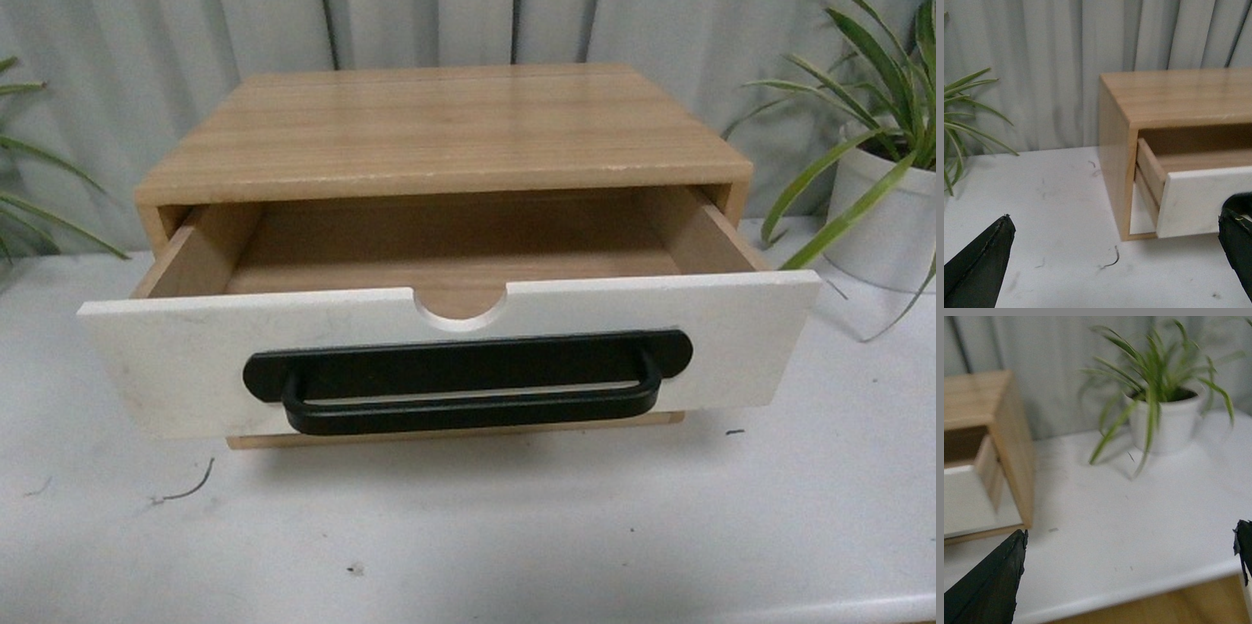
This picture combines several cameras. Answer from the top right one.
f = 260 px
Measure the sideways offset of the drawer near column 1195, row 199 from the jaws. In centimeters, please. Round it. Right: 9 centimeters
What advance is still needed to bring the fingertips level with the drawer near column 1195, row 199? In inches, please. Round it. 4 inches
